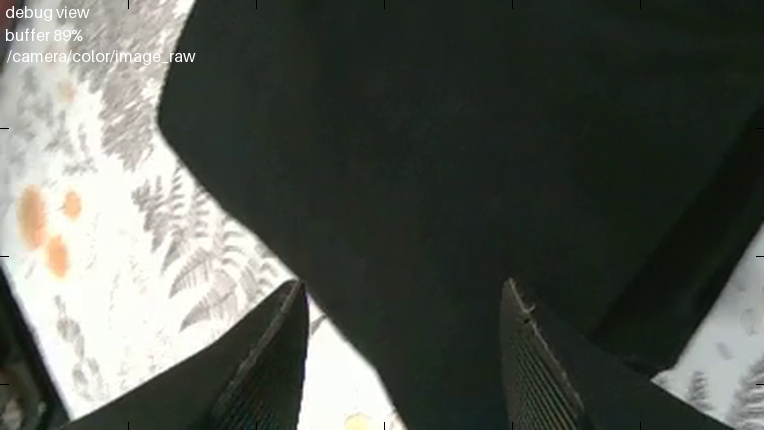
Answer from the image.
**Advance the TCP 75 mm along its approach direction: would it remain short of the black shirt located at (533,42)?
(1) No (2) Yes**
(2)

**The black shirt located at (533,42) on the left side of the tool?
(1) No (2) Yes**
(1)

